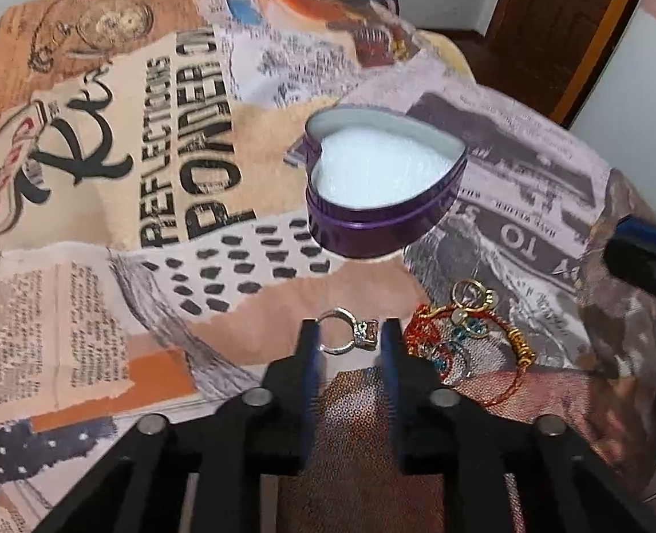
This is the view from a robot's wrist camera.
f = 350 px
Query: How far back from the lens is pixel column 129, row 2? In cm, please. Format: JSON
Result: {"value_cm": 38.6}
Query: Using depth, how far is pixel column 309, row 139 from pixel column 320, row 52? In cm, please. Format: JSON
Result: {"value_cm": 18.7}
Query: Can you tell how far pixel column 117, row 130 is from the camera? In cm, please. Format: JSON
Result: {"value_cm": 22.4}
